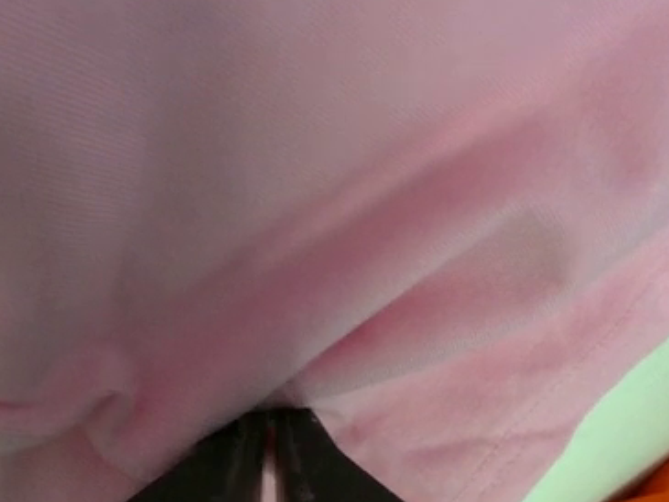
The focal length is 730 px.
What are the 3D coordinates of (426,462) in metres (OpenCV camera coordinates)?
(0.026, 0.061, 0.206)

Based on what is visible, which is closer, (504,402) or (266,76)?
(266,76)

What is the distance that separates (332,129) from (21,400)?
0.233 feet

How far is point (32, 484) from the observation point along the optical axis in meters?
0.130

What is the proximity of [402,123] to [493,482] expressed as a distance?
14.3 cm

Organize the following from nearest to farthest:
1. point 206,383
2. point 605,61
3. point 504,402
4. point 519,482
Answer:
1. point 206,383
2. point 605,61
3. point 504,402
4. point 519,482

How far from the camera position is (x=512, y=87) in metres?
0.145

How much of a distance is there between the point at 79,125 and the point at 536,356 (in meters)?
0.145

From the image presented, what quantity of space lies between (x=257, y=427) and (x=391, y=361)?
0.036 metres

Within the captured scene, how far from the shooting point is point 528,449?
232 mm

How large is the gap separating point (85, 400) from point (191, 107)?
0.055 metres

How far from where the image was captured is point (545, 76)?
14.8 centimetres

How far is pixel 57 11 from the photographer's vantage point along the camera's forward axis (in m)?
0.094

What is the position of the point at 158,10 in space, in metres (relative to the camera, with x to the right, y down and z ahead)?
(-0.025, -0.034, 0.102)

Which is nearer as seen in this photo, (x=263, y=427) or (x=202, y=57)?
(x=202, y=57)

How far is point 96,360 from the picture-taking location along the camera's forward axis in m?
0.124

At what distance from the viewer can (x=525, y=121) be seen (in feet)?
0.497

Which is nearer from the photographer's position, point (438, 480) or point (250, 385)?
point (250, 385)

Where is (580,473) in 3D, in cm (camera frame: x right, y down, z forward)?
(9.6, 8.7, 28.6)

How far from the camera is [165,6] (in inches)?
4.01

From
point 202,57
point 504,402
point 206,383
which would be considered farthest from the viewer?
point 504,402

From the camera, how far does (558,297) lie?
18.2cm
